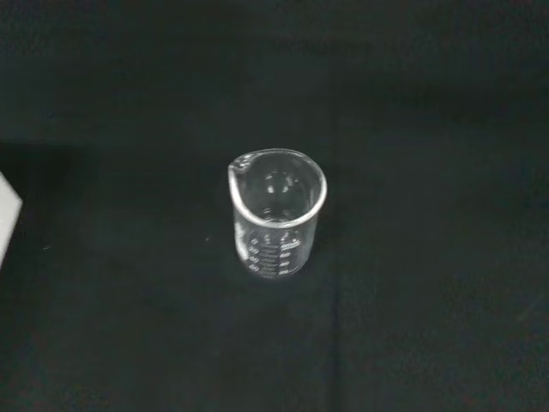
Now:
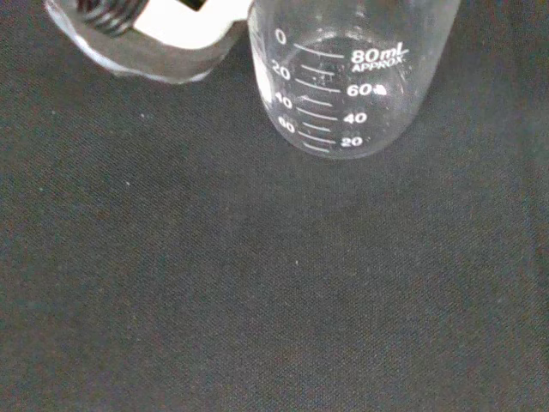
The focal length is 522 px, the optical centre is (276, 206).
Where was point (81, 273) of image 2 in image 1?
[111, 350]
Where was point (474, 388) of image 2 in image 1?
out of view
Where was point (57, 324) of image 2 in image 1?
[98, 375]
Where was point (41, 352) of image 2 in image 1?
[89, 389]
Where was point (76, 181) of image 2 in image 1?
[113, 304]
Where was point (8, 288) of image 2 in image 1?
[75, 357]
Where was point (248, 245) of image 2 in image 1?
[195, 338]
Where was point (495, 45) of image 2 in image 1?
[327, 241]
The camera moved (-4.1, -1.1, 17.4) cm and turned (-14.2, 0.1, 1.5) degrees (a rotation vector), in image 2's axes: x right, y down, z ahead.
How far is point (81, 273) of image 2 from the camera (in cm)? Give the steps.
In image 1: (111, 350)
Lens distortion: small
Without the rotation = (111, 350) rotated by (14.2, -0.1, -1.5) degrees = (118, 221)
Parallax in y = 221 − 273 = -52 px
Pixels from centre = 221 − 206 = 15 px
Depth = (focal length × move down − pixels from centre × move ahead) / parallax = (522 × (-1.1) − 15 × 17.4) / (-52) = (-574.2 − 261) / (-52) = -835.2 / (-52) = 16.1 cm
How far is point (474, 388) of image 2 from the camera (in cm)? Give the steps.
In image 1: out of view, so can't triangulate
Estimated depth ≈ 14.9 cm
